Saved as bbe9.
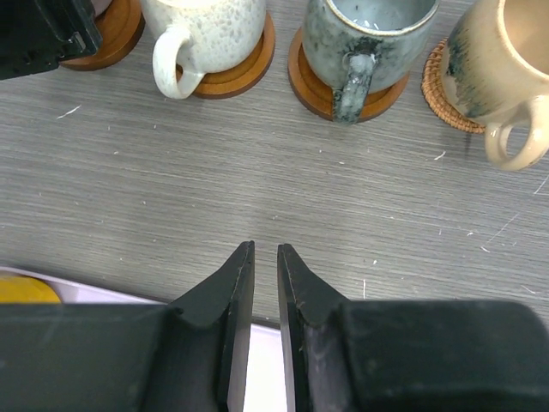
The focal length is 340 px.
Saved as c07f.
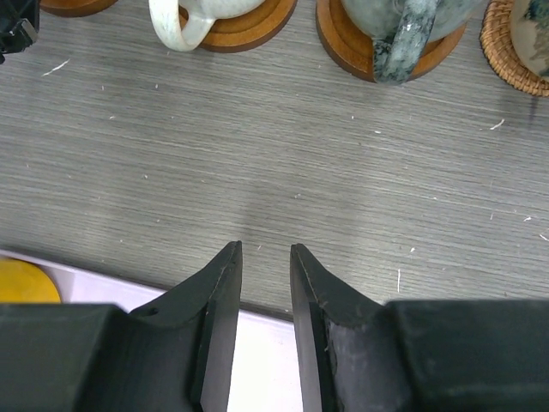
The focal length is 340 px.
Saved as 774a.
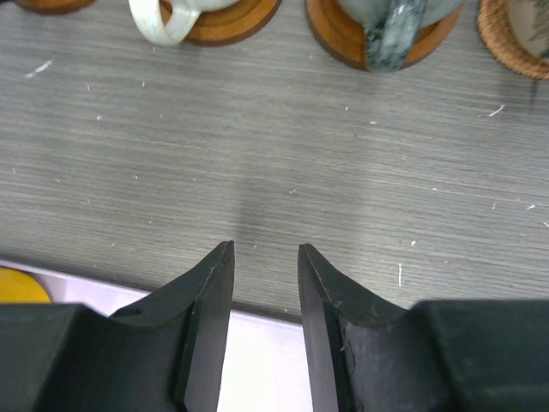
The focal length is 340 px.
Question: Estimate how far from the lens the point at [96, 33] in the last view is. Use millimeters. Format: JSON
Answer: {"estimate_mm": 254}

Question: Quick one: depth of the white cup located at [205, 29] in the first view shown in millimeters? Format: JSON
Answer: {"estimate_mm": 233}

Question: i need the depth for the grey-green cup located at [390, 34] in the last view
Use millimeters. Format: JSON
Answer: {"estimate_mm": 164}

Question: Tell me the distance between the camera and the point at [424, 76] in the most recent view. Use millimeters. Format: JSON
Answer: {"estimate_mm": 242}

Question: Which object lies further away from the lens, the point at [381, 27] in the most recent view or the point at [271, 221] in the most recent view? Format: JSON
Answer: {"estimate": "point at [271, 221] in the most recent view"}

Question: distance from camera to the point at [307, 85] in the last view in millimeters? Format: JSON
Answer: {"estimate_mm": 246}

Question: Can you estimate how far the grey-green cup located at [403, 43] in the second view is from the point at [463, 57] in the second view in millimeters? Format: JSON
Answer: {"estimate_mm": 115}

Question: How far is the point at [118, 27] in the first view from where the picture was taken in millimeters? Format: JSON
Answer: {"estimate_mm": 309}

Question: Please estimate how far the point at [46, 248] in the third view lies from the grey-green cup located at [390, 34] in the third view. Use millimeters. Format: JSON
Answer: {"estimate_mm": 271}

